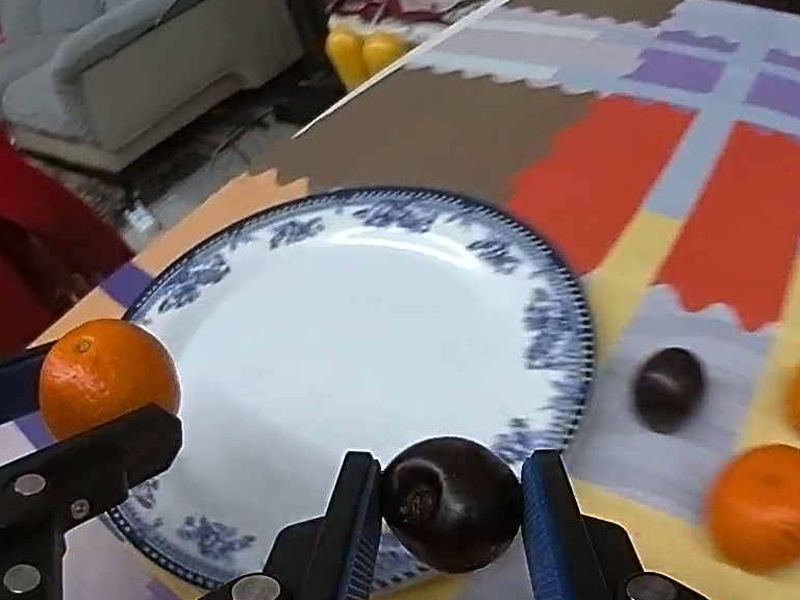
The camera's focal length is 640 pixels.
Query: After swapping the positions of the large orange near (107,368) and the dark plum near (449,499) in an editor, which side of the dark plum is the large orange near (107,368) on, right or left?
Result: Right
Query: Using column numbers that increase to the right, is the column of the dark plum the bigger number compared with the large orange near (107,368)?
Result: Yes
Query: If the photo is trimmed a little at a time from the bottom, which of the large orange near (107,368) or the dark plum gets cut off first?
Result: The dark plum
